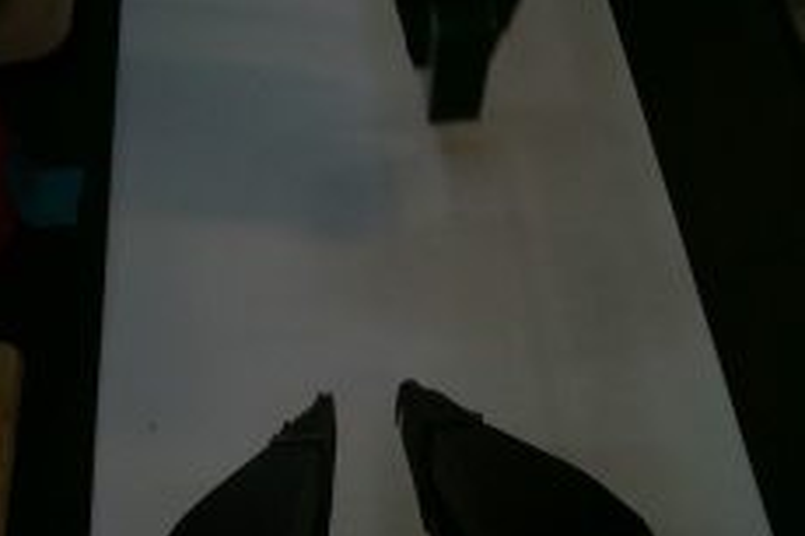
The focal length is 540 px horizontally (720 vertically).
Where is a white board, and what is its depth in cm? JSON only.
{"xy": [288, 225], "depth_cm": 23.0}
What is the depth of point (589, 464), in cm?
20.6
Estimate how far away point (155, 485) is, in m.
0.198
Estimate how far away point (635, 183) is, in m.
0.242
